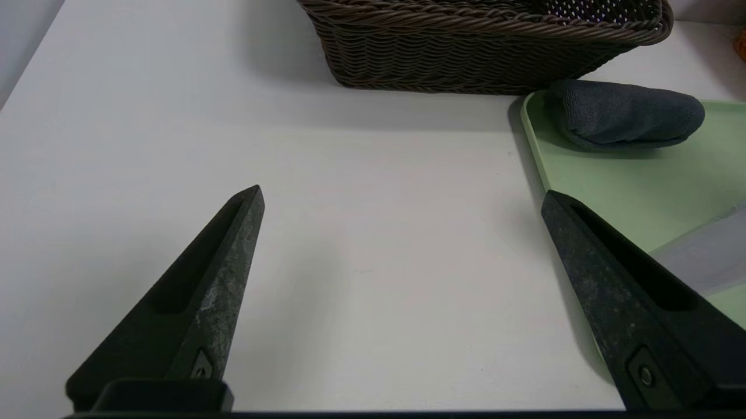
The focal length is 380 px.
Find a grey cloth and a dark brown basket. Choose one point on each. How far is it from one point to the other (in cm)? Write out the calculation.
Grey cloth: at (612, 117), depth ≈ 30.8 cm
Dark brown basket: at (496, 47), depth ≈ 29.3 cm
Offset in the image plane ≈ 11.4 cm
Depth offset = 30.8 − 29.3 = 1.5 cm
Distance = √(offset in the image plane² + depth offset²) = √(11.4² + 1.5²) = 11.5 cm
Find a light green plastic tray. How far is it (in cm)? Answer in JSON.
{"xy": [661, 190], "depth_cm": 32.8}
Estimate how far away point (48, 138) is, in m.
0.282
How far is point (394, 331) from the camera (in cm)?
24.0
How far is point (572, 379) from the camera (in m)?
0.238
